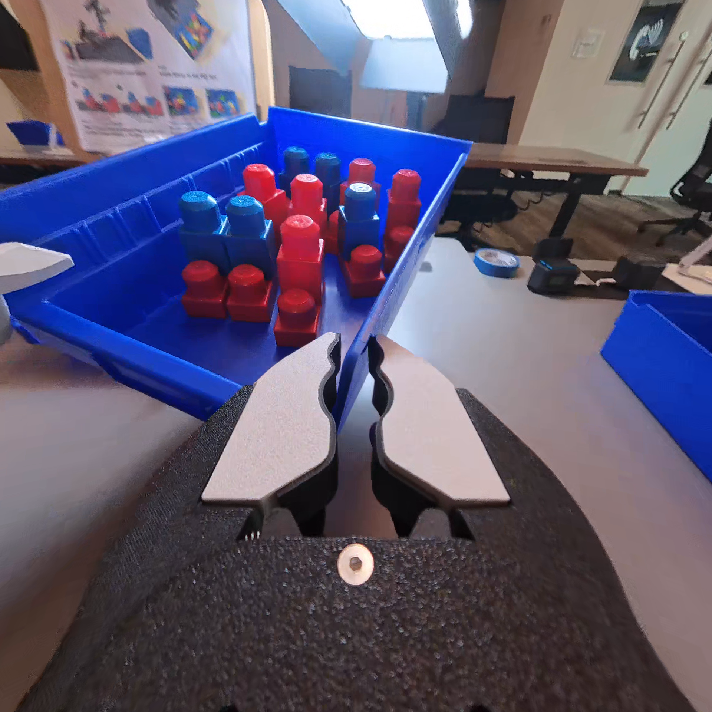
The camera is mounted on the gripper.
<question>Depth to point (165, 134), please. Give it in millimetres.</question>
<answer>481</answer>
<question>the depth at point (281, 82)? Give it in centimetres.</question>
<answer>378.1</answer>
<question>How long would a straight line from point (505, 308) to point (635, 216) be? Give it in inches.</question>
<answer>175.7</answer>
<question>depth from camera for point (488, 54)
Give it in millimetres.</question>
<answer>4072</answer>
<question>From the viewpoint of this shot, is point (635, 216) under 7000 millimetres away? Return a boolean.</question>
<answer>true</answer>
